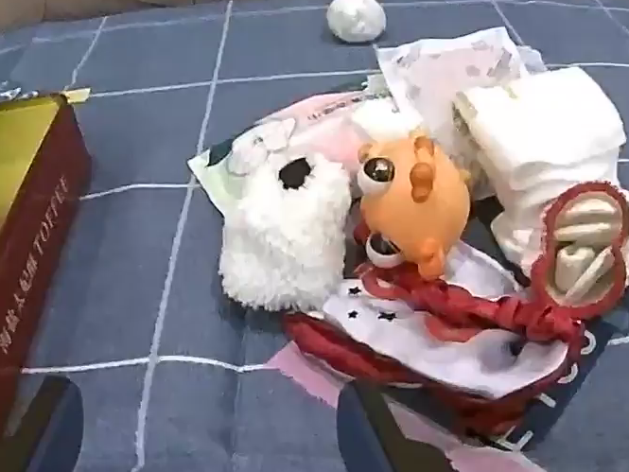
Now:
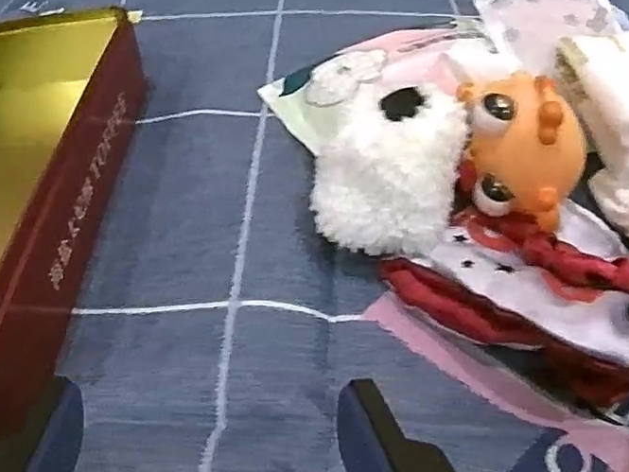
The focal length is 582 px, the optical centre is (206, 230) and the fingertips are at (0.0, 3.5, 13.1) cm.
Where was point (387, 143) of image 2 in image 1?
[275, 213]
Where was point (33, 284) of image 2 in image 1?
out of view
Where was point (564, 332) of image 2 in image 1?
[433, 372]
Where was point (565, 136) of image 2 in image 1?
[442, 191]
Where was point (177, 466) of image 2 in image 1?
out of view
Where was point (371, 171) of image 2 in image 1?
[262, 239]
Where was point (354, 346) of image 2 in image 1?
[258, 392]
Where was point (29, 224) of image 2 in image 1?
out of view
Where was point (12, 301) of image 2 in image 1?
out of view
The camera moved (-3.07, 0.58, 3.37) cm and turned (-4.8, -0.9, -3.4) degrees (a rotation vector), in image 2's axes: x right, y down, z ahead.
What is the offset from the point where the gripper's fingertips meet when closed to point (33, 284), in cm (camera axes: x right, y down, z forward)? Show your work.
Match in image 1: out of view, so can't triangulate
Depth by eye ~ 19.4 cm
Right of the camera ~ -6.0 cm
Down from the camera ~ 1.9 cm
From the fingertips = (right, down, depth) - fingertips = (-6.0, 1.9, 19.4) - (0.0, 3.5, 13.1) = (-6.0, -1.6, 6.3) cm
Is that point where the fingertips would close? no
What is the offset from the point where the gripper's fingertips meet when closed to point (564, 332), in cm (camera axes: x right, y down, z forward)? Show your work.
Match in image 1: (433, 372)
Lens distortion: too large to triangulate
Depth by eye ~ 14.8 cm
Right of the camera ~ 10.7 cm
Down from the camera ~ 3.0 cm
From the fingertips = (right, down, depth) - fingertips = (10.7, 3.0, 14.8) - (0.0, 3.5, 13.1) = (10.7, -0.5, 1.7) cm
Is that point where the fingertips would close? no
